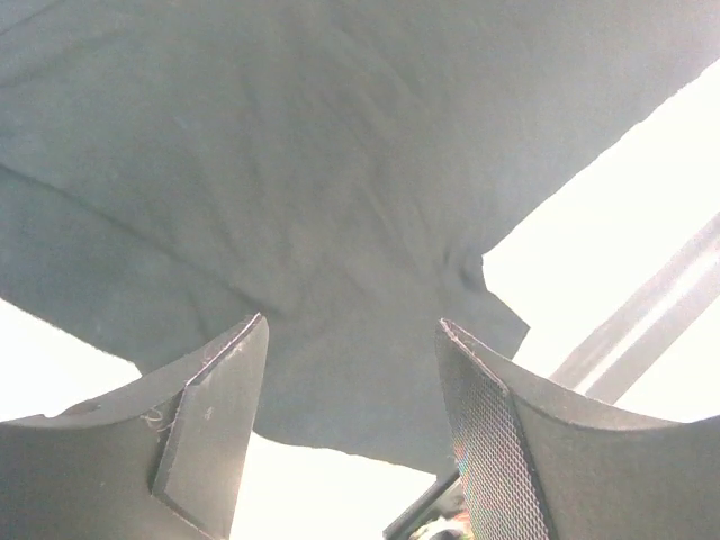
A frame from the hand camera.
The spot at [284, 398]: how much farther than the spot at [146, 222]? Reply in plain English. In this image, the spot at [284, 398] is behind the spot at [146, 222] by roughly 67 mm.
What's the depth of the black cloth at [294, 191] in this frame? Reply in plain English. From the viewpoint of this photo, the black cloth at [294, 191] is 301 mm away.
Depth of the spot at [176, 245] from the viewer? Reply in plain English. Relative to the camera, the spot at [176, 245] sits at a depth of 280 mm.
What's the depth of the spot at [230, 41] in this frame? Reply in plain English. The z-distance from the camera to the spot at [230, 41] is 264 mm.
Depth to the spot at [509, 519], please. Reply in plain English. The estimated depth of the spot at [509, 519] from the camera is 81 mm.
